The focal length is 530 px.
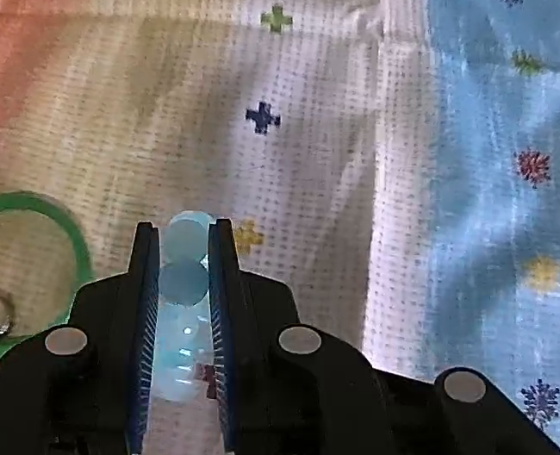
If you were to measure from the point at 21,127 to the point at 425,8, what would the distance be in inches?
8.78

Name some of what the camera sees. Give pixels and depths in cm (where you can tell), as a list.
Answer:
- striped cloth [279, 67]: 25.0 cm
- pale blue bead bracelet [181, 291]

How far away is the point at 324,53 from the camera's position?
254 mm

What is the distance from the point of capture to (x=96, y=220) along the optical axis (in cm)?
22.0

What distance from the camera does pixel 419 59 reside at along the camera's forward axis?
0.26m

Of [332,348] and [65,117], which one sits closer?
[332,348]

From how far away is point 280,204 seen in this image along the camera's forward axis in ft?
0.75

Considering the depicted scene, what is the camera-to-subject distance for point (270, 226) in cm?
22.6

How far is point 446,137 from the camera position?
24.5 cm

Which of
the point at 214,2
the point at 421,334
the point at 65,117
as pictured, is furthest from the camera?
the point at 214,2

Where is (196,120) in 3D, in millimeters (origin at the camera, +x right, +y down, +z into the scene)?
(-38, -49, 240)

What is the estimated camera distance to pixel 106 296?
9.2cm

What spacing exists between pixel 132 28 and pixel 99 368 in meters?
0.23

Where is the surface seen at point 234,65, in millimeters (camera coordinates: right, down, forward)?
(-21, -79, 249)

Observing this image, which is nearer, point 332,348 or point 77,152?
point 332,348

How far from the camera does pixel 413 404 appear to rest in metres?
0.08

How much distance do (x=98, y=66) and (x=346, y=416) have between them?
23.1 cm

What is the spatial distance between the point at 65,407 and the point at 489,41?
0.28 metres
